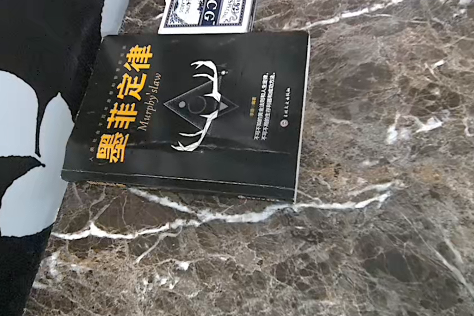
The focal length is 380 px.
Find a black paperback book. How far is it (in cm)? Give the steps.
Position in the image: (188, 118)
Edges: (178, 190), (193, 34)
Size in pixels = √((193 - 178)² + (190 - 34)²) = 157 px
Physical size ≈ 14.5 cm
Distance = focal length · physical size / size in pixels = 380 · 14.5 / 157 = 35.1 cm
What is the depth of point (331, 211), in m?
0.290
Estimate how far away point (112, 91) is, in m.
0.361
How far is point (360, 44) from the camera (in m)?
0.343
